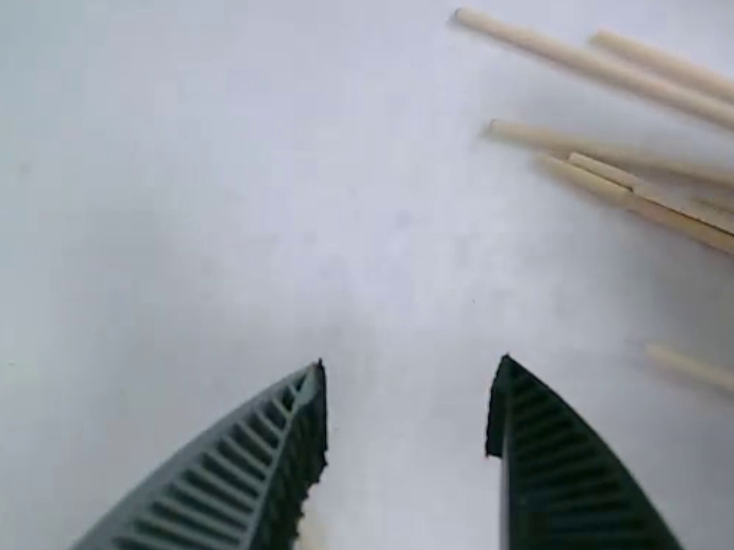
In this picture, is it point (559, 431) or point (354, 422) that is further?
point (354, 422)

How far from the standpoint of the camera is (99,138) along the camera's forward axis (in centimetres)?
26.0

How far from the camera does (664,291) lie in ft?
0.666

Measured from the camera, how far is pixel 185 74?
268 mm

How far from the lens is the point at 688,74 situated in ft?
0.768

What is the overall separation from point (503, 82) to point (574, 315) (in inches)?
3.72

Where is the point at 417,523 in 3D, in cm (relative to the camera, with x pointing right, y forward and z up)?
(1.4, 18.7, -6.9)

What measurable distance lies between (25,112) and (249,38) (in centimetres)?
9.8

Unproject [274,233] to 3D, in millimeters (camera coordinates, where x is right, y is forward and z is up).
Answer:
(-33, 231, 15)

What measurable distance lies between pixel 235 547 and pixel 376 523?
0.362 ft

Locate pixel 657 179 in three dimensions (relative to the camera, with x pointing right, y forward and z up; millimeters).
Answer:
(96, 218, 32)

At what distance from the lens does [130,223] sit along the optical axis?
242mm

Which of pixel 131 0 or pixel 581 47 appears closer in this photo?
pixel 581 47

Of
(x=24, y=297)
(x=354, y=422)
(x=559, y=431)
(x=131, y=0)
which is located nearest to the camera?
(x=559, y=431)

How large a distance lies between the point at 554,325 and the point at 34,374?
6.75 inches

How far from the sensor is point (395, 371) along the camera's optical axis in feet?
0.672

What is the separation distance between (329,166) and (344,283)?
0.047 meters

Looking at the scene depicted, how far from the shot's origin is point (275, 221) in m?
0.233

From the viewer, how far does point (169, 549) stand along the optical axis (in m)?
0.084

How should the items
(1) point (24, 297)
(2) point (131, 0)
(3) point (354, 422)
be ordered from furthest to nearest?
1. (2) point (131, 0)
2. (1) point (24, 297)
3. (3) point (354, 422)

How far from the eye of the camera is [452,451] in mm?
193

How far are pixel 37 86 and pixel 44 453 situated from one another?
0.514 feet

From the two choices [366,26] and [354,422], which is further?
[366,26]
